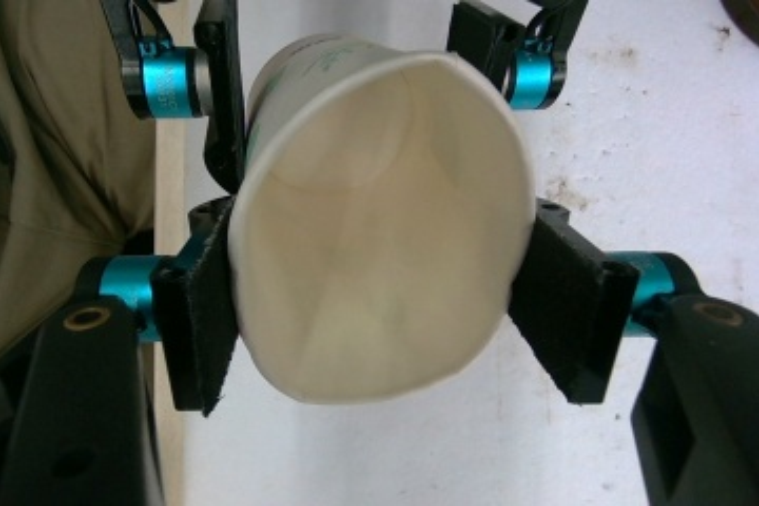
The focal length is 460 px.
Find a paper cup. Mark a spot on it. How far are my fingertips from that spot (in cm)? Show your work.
Where the fingertips would meet: at (373, 279), depth ≈ 11.2 cm
Paper cup: at (384, 205), depth ≈ 12.6 cm
Ahead = object depth - fingertip depth = 12.6 - 11.2 = 1.4 cm
Right of the fingertips ≈ 0.4 cm
Down from the fingertips ≈ -1.9 cm
Straight-line distance = √(ahead² + right² + down²) = √(1.4² + 0.4² + (-1.9)²) = 2.4 cm
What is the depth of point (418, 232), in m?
0.113
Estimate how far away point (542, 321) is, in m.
0.086
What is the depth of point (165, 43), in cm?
9.5
